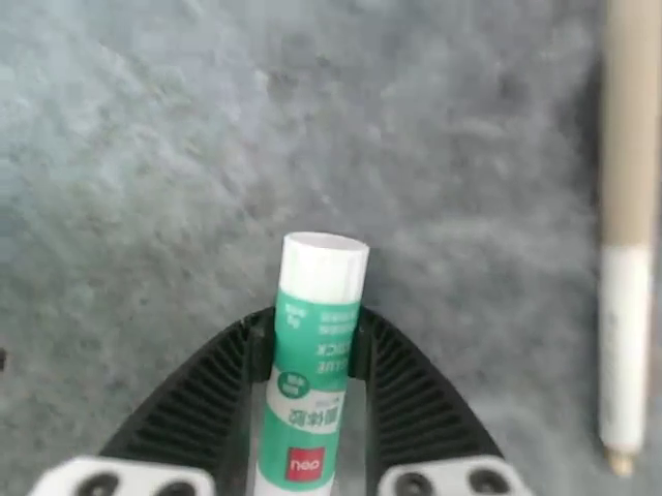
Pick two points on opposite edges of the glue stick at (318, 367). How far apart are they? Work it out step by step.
Real size ≈ 1.9 cm
Edge pixels: (273, 362), (347, 371)
Size in pixels = √((347 - 273)² + (371 - 362)²) = 75 px
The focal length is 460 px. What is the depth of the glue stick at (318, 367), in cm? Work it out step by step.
Depth = focal length · real size / size in pixels = 460 · 1.9 / 75 = 11.7 cm
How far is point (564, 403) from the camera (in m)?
0.133
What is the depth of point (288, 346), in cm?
11.3
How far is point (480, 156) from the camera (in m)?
0.108
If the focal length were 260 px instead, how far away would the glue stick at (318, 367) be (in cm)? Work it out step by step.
Depth = focal length · real size / size in pixels = 260 · 1.9 / 75 = 6.6 cm
